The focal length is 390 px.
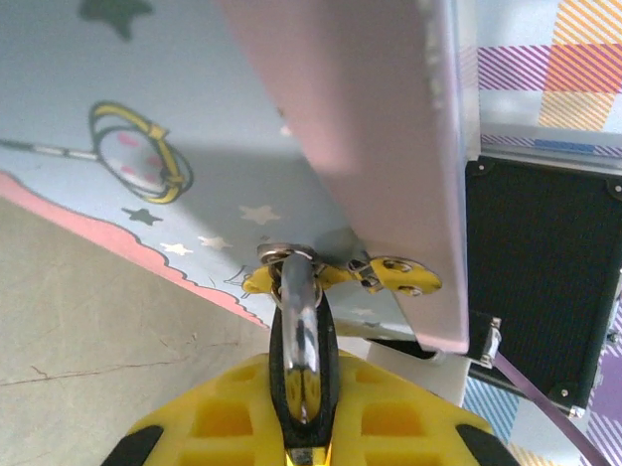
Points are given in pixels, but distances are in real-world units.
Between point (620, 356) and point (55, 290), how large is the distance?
0.72 m

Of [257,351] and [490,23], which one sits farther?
[490,23]

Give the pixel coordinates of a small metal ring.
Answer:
[285,255]

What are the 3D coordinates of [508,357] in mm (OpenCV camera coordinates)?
(239, 151, 472)

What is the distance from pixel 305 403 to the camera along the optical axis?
68mm

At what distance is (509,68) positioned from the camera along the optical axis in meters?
0.55

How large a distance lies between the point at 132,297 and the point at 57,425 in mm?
48

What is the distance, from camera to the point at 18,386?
11.5 centimetres

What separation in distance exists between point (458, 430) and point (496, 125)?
72.2cm

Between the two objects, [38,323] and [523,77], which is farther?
[523,77]

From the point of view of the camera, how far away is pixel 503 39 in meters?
0.51

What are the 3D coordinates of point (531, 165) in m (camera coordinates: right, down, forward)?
(0.299, -0.092, 0.531)

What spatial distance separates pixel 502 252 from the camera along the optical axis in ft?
1.67

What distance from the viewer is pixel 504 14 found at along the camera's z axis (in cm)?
47.9

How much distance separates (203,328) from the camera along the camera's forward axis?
0.591 ft

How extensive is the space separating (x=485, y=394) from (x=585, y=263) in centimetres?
27.3

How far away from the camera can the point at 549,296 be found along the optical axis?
471 millimetres

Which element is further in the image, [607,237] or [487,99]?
[487,99]
